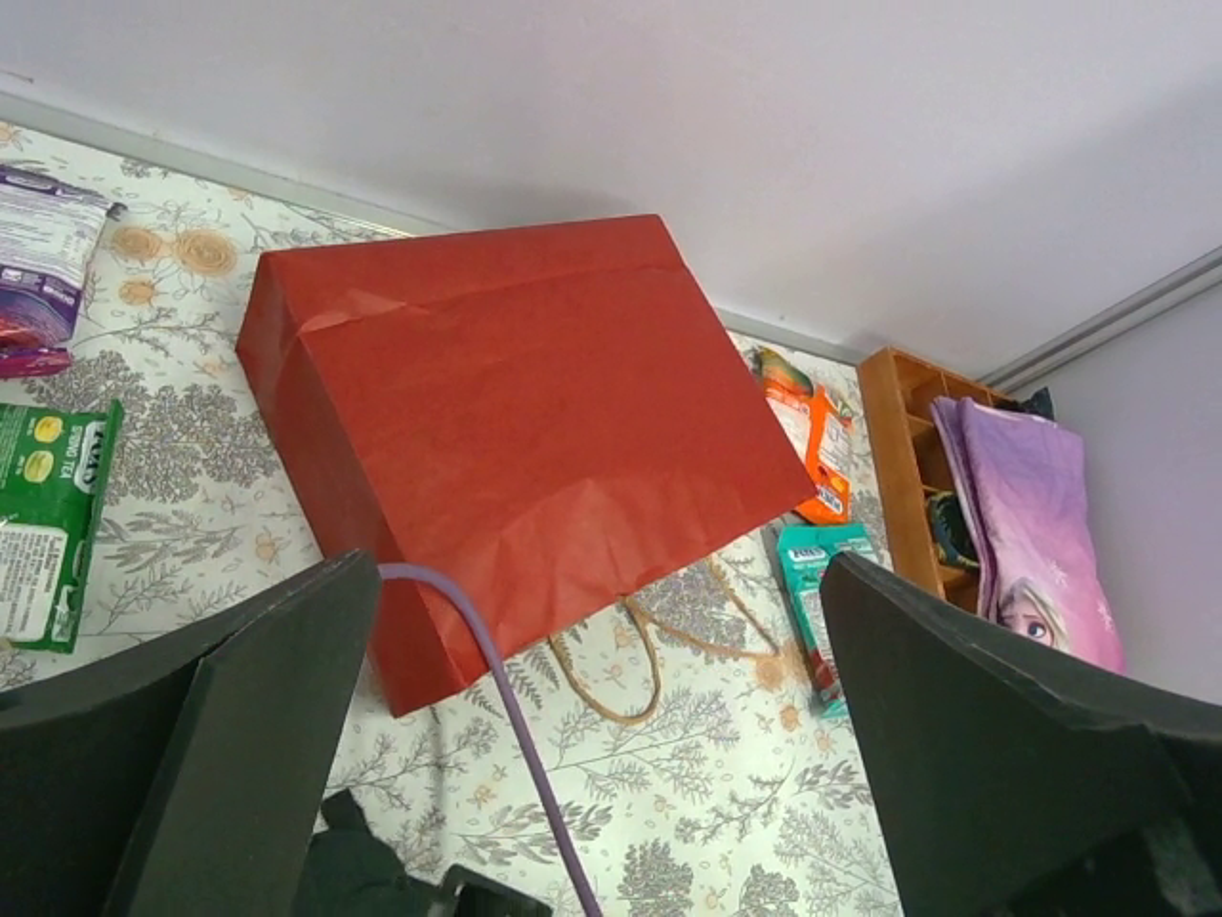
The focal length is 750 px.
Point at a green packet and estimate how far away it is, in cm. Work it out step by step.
Location: (58, 453)
Endpoints: (61, 411), (61, 652)
Span in the image = 652 - 411 = 241 px
Real span: about 13.2 cm
Depth = focal length * real span / span in the image = 750 * 13.2 / 241 = 41.1 cm
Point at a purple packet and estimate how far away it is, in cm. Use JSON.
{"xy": [52, 220], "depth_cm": 44.5}
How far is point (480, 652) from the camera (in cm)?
38.5
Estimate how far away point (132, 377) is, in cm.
45.8
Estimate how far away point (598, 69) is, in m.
0.52
